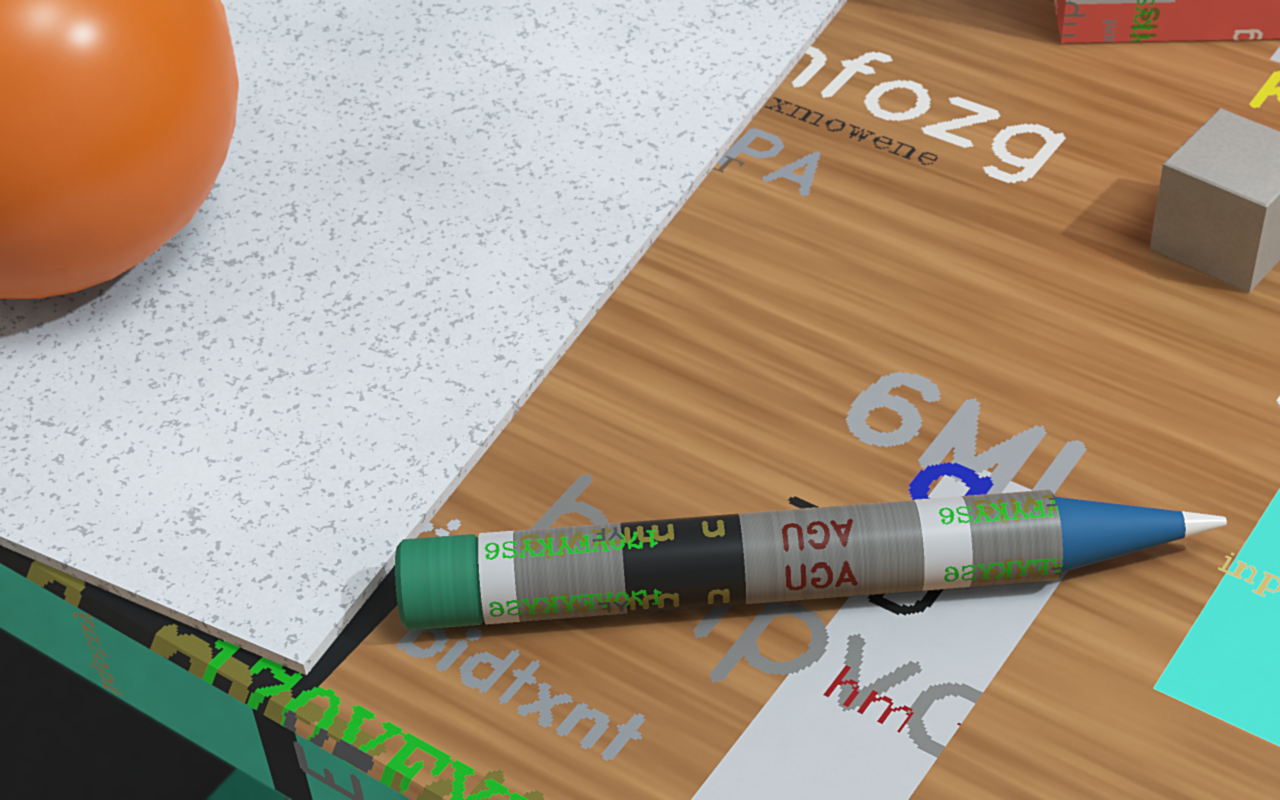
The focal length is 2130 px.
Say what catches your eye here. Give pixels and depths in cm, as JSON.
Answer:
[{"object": "marker", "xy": [769, 556], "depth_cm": 34.7}]

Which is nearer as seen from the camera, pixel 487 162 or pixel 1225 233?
pixel 1225 233

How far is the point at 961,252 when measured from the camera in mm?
419

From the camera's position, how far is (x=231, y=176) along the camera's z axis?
443mm

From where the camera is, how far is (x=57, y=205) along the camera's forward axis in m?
0.38

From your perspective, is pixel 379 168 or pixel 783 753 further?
pixel 379 168

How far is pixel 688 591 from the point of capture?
348 mm

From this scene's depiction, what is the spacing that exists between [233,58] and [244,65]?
68 mm

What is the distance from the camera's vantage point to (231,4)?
19.25 inches

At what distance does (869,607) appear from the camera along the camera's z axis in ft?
1.17

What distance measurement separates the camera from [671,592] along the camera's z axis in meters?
0.35

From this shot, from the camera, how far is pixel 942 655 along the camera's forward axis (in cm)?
34.8

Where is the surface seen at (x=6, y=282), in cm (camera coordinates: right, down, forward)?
(-11.6, -2.2, 39.0)

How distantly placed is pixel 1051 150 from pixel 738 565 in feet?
0.46

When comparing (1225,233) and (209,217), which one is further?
(209,217)

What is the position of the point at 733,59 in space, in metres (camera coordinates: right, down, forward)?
(0.020, -0.074, 0.464)

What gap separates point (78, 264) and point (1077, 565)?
18.6 centimetres

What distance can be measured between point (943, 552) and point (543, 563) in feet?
0.21
